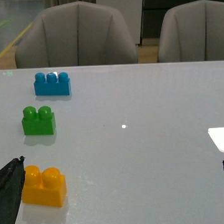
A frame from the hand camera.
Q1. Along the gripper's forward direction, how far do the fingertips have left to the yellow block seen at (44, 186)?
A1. Approx. 17.7 centimetres.

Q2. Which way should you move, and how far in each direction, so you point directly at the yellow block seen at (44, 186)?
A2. 8.4 centimetres to the left and 22.1 centimetres down in the end effector's frame.

